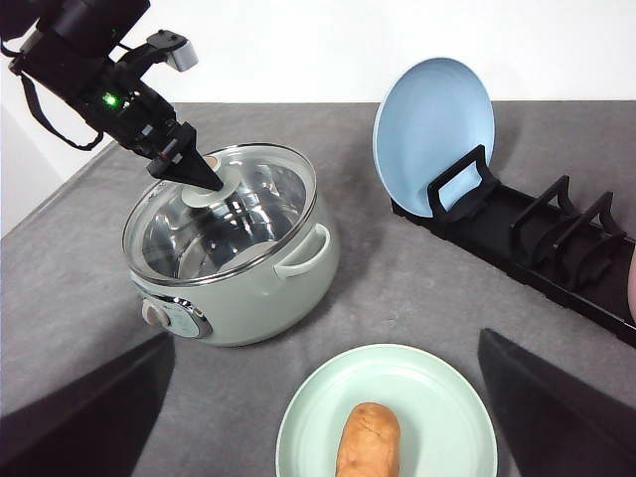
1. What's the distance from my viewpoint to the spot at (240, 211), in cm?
62.4
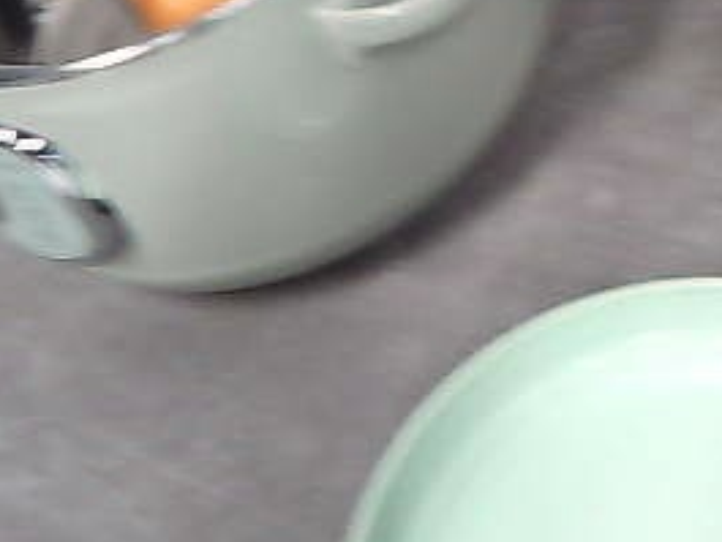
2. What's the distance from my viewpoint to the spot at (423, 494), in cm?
37.0
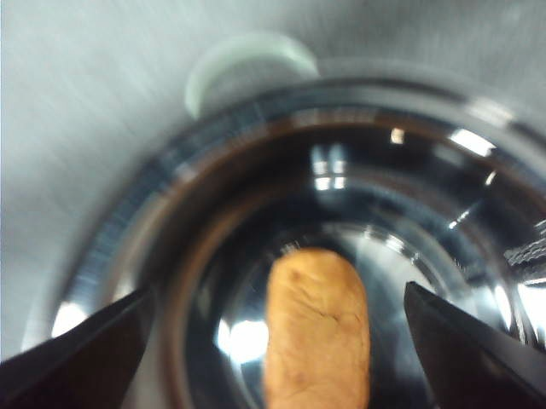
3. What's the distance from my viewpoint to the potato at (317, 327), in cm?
17.2
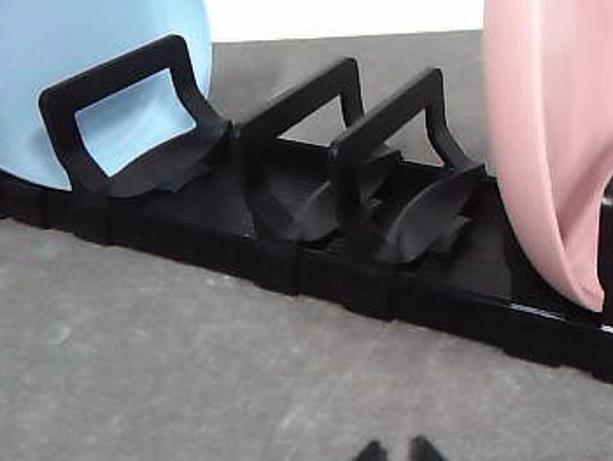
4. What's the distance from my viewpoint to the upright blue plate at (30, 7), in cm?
45.7
